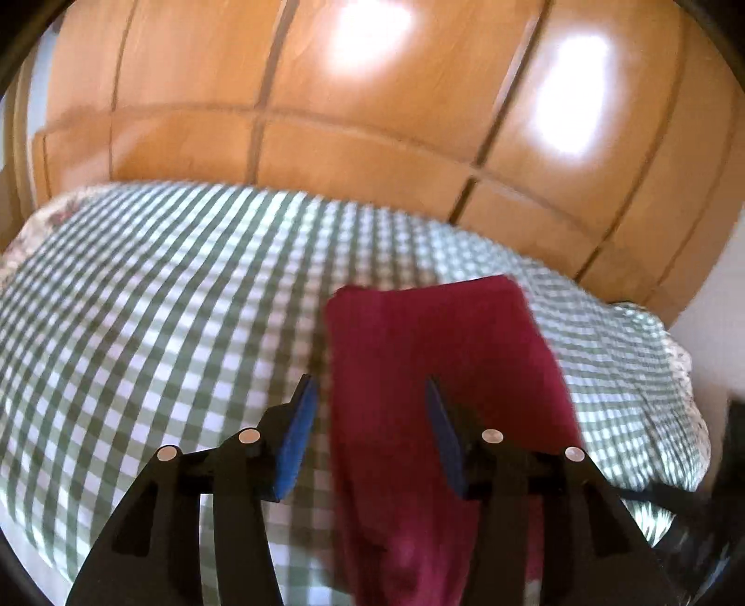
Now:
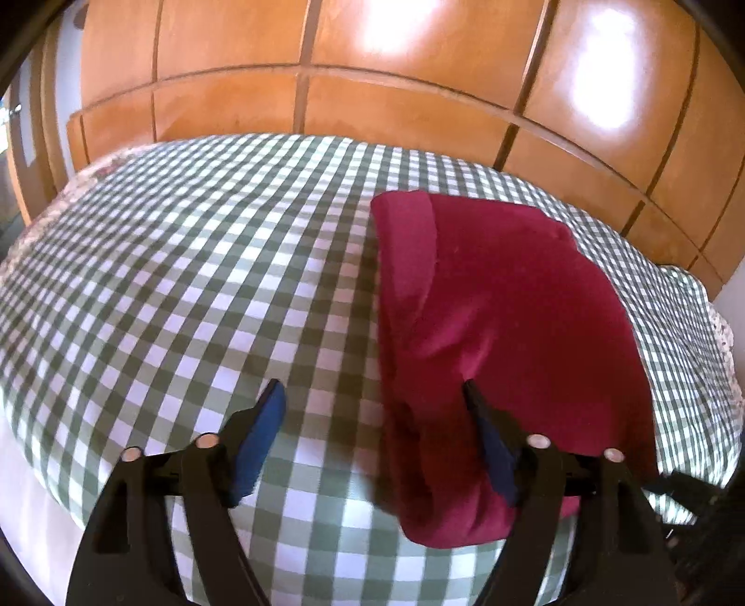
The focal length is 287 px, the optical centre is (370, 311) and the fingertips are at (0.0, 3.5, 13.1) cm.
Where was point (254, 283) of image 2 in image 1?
[217, 362]
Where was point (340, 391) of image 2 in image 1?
[296, 504]
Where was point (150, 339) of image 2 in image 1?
[133, 416]
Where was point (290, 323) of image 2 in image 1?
[252, 404]
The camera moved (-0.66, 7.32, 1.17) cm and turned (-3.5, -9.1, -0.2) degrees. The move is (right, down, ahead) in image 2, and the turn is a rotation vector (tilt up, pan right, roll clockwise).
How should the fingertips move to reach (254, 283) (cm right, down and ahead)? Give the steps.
Match in image 1: (217, 362)
Lens distortion: too large to triangulate
Depth by eye: about 21.1 cm
Right of the camera: about -9.1 cm
Down from the camera: about -2.2 cm
From the fingertips = (right, down, depth) - fingertips = (-9.1, -2.2, 21.1) - (0.0, 3.5, 13.1) = (-9.1, -5.7, 8.0) cm
Between the fingers? no
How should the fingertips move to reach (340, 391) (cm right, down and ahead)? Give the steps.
Match in image 1: (296, 504)
Lens distortion: too large to triangulate
Depth by eye: about 17.0 cm
Right of the camera: about -1.8 cm
Down from the camera: about 4.9 cm
From the fingertips = (right, down, depth) - fingertips = (-1.8, 4.9, 17.0) - (0.0, 3.5, 13.1) = (-1.8, 1.4, 3.9) cm
Between the fingers? no
